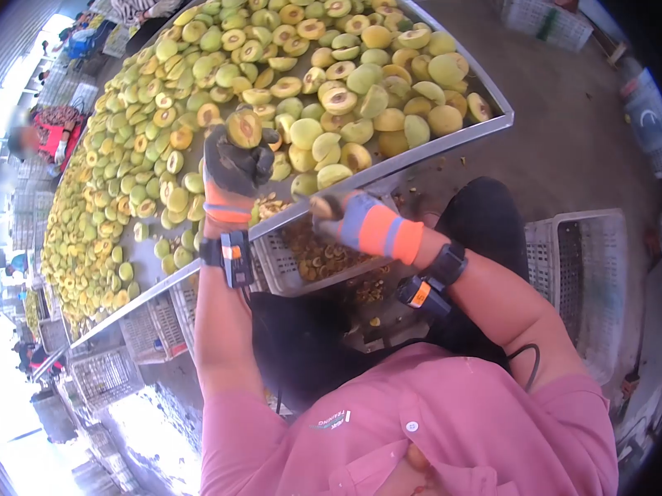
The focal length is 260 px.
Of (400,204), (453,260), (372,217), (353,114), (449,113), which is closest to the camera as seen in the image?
(453,260)

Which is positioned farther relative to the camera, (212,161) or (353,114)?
(353,114)

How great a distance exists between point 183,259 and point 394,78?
58.1 cm

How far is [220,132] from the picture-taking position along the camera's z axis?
0.280 m

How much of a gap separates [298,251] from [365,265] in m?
0.280

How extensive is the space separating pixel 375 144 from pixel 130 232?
0.789m

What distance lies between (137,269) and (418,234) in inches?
31.45

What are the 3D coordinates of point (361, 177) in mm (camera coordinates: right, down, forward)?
(47, -107, 377)

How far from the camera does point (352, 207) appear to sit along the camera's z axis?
1.023 ft

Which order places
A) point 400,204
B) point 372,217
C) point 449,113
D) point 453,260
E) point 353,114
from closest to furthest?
point 453,260 < point 372,217 < point 449,113 < point 353,114 < point 400,204

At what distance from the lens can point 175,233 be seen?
572 millimetres

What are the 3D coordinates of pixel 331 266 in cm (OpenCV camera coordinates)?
(0.1, 5.7, 76.8)

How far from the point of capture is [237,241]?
279mm

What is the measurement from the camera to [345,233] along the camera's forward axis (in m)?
0.307

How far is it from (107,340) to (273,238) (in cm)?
196.8

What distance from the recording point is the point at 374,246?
29.8cm

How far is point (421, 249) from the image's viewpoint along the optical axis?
0.276 m

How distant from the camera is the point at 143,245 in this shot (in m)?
0.619

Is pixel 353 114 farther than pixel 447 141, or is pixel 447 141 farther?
pixel 353 114

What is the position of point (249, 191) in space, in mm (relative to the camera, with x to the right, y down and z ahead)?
(-111, -79, 333)

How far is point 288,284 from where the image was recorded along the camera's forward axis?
2.237 ft

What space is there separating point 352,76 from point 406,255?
32.1 cm

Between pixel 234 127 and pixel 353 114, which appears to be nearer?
pixel 234 127
